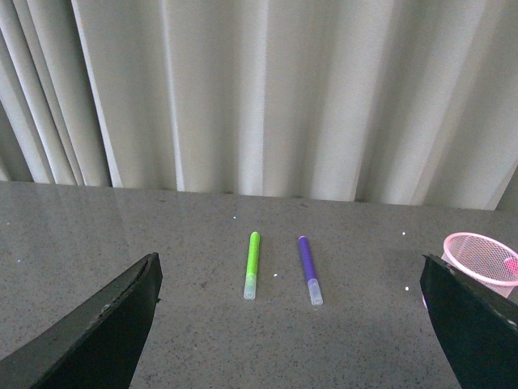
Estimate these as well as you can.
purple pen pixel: [307, 268]
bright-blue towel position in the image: Not in view.
